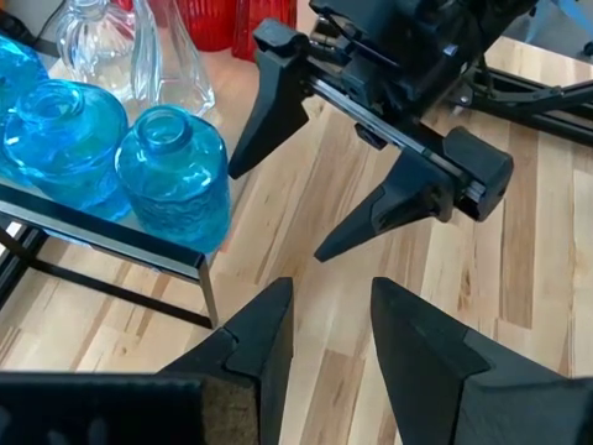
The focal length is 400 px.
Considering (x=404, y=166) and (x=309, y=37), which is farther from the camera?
(x=309, y=37)

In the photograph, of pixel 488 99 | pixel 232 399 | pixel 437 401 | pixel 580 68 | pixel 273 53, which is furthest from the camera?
pixel 580 68

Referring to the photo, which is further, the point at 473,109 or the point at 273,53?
the point at 473,109

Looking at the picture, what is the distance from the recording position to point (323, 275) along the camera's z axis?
448mm

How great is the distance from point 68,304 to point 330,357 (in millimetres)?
271

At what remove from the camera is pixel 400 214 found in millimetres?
219

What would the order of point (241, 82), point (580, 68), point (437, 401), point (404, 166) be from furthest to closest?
point (580, 68) > point (241, 82) > point (404, 166) > point (437, 401)

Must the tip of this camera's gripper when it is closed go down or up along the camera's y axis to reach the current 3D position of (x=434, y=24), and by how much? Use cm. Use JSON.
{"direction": "up", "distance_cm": 11.1}

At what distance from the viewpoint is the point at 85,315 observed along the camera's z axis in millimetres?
401

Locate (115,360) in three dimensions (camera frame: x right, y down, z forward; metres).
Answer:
(-0.175, 0.133, 0.386)

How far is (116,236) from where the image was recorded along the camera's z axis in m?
0.254

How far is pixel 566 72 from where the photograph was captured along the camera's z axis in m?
0.650

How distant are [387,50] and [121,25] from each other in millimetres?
218

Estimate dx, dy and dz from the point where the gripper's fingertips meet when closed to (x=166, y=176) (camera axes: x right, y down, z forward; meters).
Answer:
(-0.081, -0.045, 0.104)

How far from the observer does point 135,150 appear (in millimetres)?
211

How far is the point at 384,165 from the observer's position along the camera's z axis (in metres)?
0.525

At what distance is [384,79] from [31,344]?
397 millimetres

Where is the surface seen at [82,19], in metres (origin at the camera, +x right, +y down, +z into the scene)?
(-0.162, -0.154, 0.304)

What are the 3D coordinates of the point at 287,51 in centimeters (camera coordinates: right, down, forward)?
(-0.6, -10.5, 24.6)

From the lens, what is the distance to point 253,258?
17.63 inches

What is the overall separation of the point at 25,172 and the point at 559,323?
1.738 ft

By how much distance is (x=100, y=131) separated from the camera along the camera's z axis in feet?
0.754

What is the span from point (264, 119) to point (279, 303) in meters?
0.187

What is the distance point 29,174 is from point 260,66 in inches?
5.89

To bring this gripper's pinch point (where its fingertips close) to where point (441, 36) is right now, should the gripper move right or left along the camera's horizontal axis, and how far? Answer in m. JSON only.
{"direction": "right", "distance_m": 0.059}

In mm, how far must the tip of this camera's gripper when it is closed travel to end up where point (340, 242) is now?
109

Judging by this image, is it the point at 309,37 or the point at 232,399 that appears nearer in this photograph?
the point at 232,399
